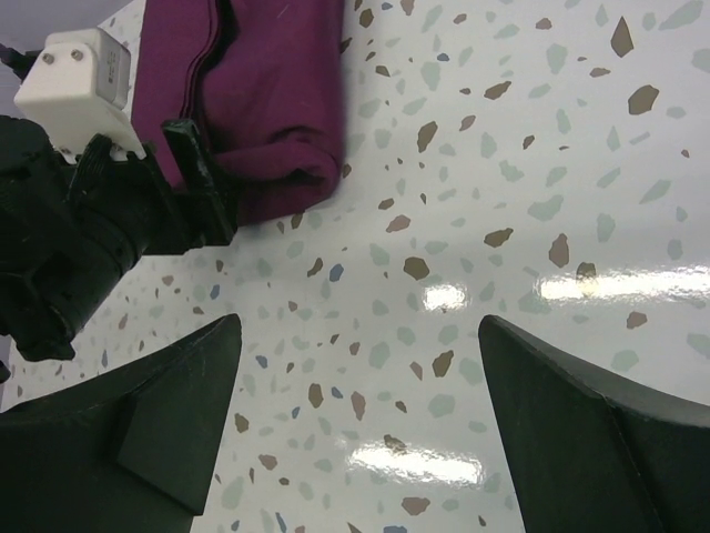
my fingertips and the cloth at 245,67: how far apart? 31.3 centimetres
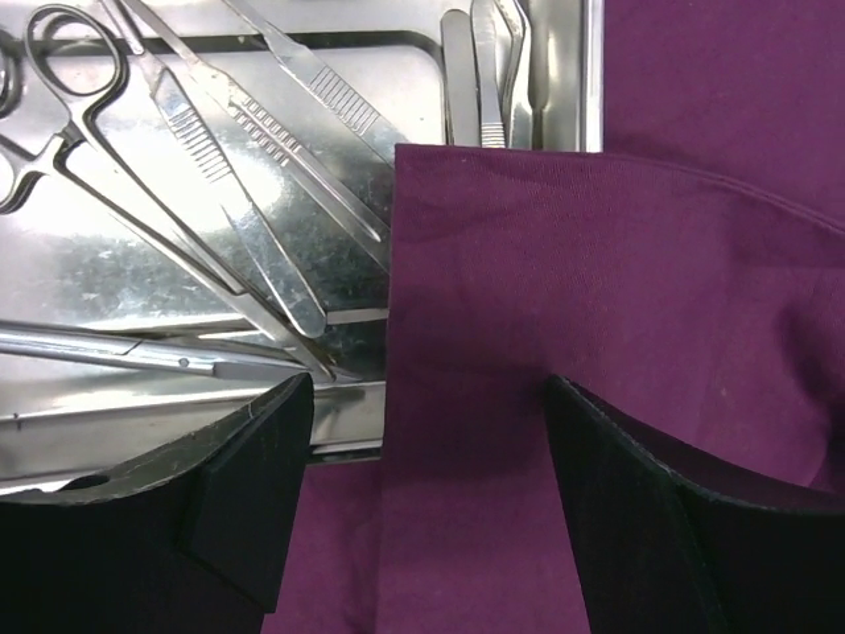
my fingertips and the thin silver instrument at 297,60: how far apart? 11.1 centimetres
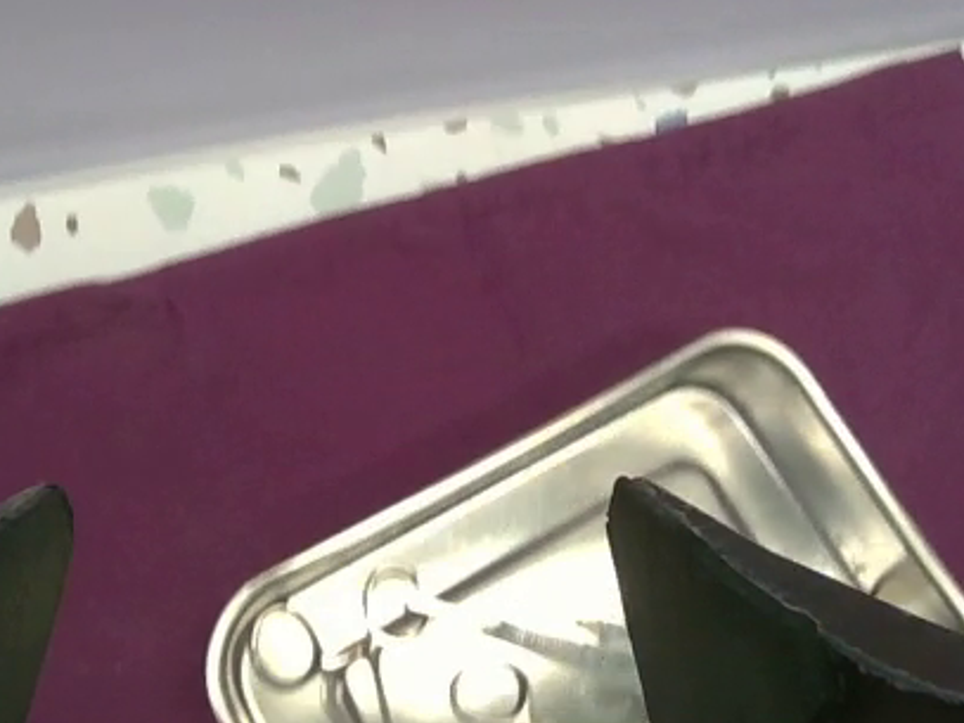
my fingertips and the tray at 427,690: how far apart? 20.6 centimetres
